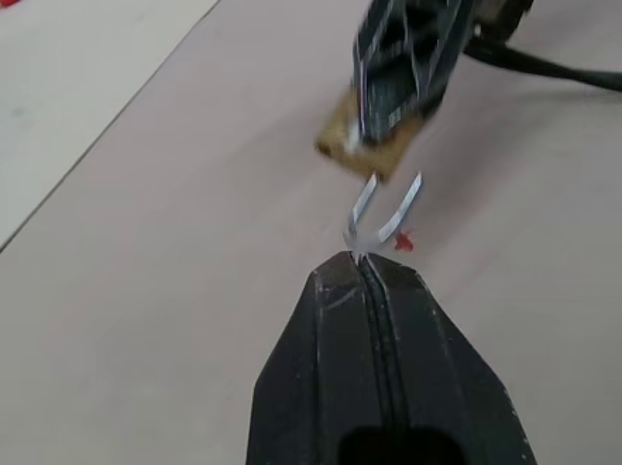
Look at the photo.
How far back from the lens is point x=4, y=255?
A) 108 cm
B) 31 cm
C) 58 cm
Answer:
B
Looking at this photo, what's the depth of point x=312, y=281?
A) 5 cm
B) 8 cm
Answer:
B
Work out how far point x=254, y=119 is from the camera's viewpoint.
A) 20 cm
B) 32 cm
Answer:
B
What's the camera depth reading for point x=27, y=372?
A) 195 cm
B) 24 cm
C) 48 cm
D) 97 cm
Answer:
B
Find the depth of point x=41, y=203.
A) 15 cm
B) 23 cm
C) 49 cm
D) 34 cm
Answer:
D
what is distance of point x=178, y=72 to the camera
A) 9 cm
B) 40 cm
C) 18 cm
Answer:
B
